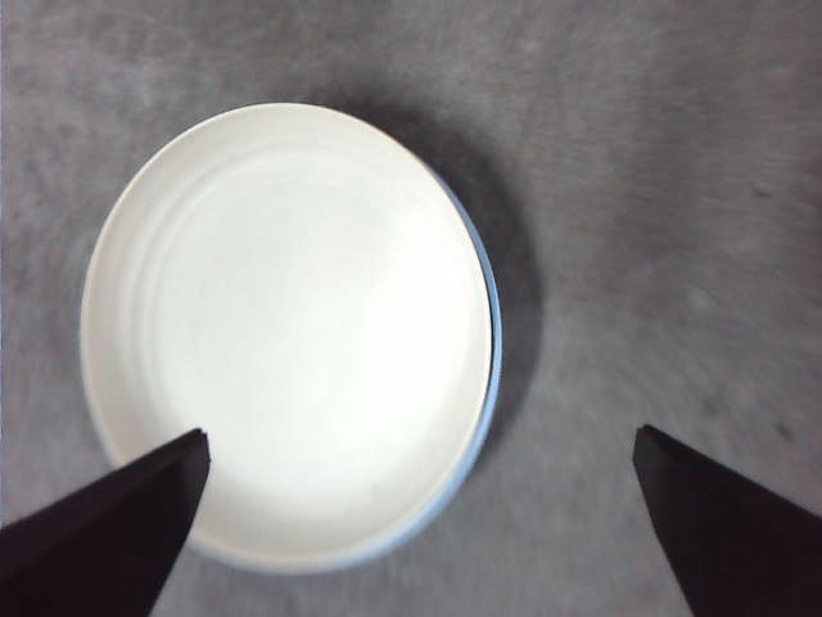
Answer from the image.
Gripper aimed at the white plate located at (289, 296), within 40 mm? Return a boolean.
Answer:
false
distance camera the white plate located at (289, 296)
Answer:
273 mm
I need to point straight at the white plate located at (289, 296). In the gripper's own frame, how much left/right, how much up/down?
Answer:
63 mm left / 22 mm down
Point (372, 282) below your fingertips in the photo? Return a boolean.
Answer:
false
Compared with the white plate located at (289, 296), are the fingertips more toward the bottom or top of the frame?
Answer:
bottom
